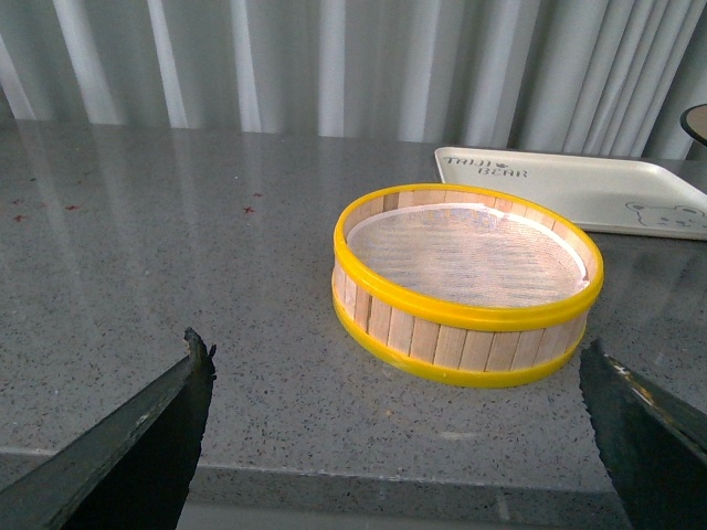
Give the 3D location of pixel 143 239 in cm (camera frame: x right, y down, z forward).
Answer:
(-22.2, -3.5, 46.5)

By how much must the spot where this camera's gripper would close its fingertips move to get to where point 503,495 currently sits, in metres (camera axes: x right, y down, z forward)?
(0.078, 0.108, 0.151)

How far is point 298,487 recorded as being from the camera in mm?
257

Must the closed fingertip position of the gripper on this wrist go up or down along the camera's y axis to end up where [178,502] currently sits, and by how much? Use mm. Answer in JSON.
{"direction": "down", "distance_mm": 23}

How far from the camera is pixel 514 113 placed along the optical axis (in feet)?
2.595

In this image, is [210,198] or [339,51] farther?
[339,51]

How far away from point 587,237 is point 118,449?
39.8 centimetres

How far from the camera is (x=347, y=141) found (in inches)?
31.54

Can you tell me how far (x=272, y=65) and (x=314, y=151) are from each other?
166 millimetres

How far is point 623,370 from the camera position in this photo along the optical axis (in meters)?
0.089

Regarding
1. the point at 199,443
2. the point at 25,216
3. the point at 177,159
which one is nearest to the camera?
the point at 199,443

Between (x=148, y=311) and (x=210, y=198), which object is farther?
(x=210, y=198)

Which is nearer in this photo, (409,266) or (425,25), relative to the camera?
(409,266)

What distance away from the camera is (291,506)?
0.264m

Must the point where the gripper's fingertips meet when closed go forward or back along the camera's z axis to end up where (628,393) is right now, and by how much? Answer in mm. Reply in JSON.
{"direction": "back", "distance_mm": 19}

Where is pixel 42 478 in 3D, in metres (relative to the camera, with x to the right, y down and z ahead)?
(-0.044, 0.029, 0.061)

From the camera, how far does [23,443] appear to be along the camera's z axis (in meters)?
0.260

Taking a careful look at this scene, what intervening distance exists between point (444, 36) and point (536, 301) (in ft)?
1.744

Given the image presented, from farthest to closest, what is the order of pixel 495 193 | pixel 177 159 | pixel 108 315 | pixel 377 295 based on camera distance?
pixel 177 159 > pixel 495 193 > pixel 108 315 > pixel 377 295

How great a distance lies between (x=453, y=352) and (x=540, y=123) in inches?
24.79

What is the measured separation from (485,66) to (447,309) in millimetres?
606

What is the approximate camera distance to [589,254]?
36.5 cm

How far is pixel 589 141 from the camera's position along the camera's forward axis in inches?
30.75

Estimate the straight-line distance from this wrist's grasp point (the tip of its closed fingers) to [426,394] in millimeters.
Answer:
217

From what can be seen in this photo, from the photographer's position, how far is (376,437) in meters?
0.274

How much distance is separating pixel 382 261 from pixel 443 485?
19.8 cm

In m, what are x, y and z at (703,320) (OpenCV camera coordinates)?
(0.317, 0.044, 0.396)
